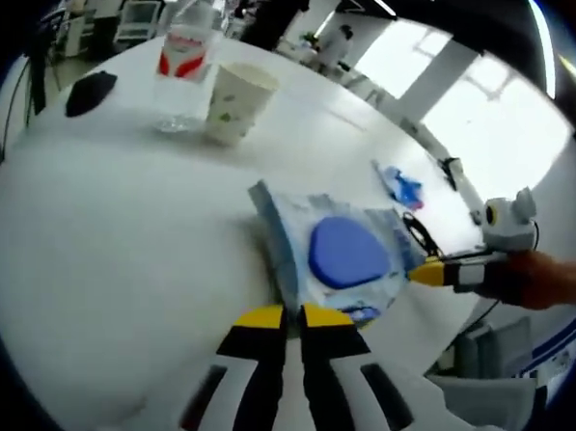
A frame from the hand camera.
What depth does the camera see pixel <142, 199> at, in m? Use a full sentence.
Pixel <142, 199> is at a depth of 0.132 m.
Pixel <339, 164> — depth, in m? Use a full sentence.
The depth of pixel <339, 164> is 0.317 m.
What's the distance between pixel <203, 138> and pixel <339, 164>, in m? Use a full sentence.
The distance of pixel <203, 138> from pixel <339, 164> is about 0.211 m.
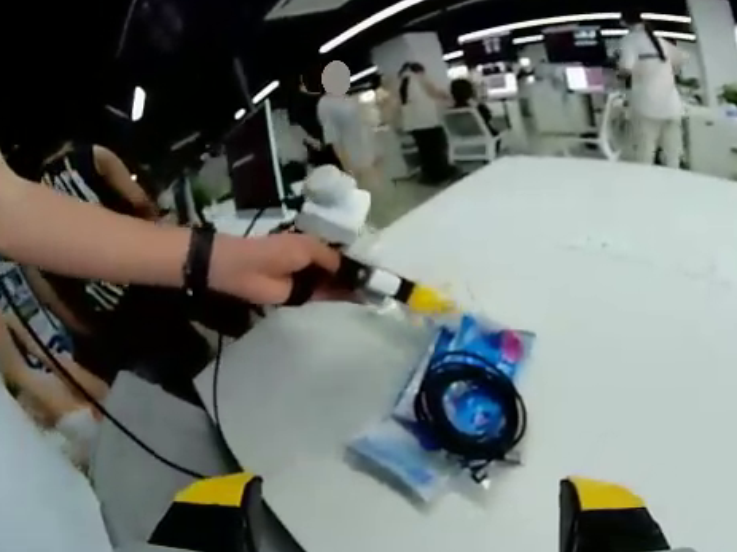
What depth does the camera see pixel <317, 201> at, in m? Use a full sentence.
Pixel <317, 201> is at a depth of 0.324 m.
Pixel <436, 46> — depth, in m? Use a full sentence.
The depth of pixel <436, 46> is 4.206 m.
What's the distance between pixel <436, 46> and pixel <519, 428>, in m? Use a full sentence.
The distance of pixel <436, 46> from pixel <519, 428> is about 5.460 m.
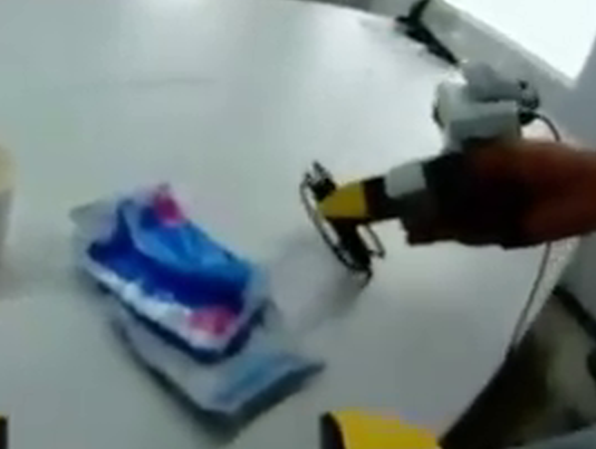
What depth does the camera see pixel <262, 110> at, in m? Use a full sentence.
Pixel <262, 110> is at a depth of 0.692 m.
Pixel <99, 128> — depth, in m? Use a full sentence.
The depth of pixel <99, 128> is 0.502 m.
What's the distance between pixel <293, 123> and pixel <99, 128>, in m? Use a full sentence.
The distance of pixel <293, 123> from pixel <99, 128> is about 0.297 m.
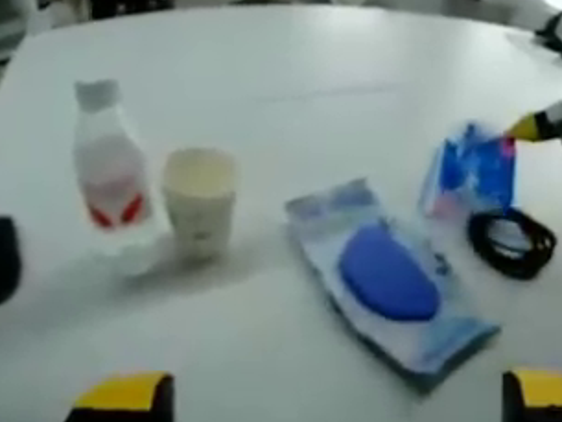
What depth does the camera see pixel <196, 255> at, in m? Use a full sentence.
Pixel <196, 255> is at a depth of 0.346 m.
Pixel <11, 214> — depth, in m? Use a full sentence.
The depth of pixel <11, 214> is 0.368 m.
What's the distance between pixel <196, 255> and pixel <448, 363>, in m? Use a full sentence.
The distance of pixel <196, 255> from pixel <448, 363> is about 0.238 m.
